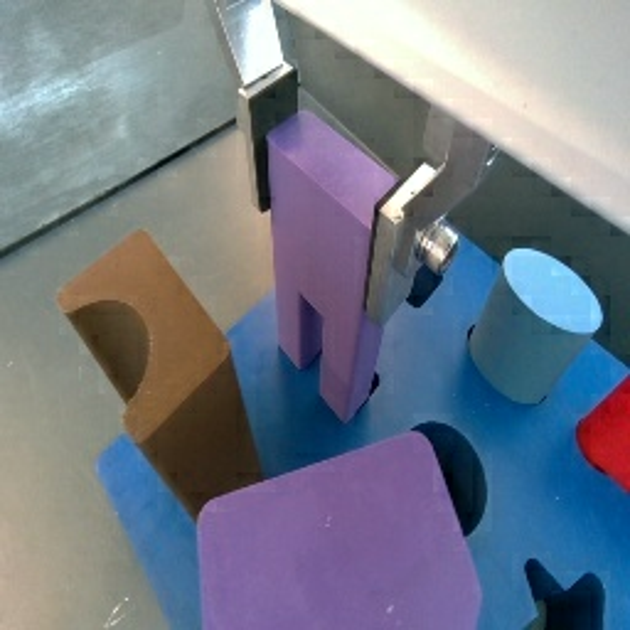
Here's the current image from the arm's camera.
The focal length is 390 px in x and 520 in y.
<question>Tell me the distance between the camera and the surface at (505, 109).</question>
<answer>6.7 cm or so.</answer>
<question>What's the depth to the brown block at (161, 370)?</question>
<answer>Approximately 9.6 cm.</answer>
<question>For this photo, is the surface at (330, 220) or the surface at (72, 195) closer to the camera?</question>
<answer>the surface at (330, 220)</answer>
